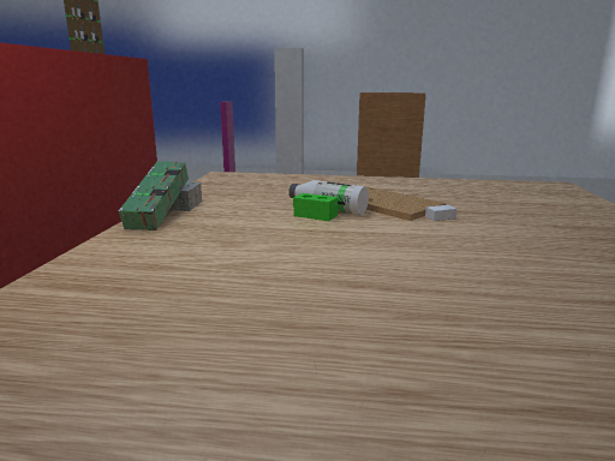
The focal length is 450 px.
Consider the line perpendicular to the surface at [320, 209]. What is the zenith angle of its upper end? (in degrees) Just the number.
90
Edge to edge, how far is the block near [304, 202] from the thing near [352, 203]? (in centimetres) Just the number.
0.7
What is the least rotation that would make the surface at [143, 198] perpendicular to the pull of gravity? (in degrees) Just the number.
18
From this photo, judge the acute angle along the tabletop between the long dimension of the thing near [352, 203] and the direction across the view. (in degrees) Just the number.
31
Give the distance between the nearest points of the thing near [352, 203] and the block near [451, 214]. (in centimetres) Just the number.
10.8
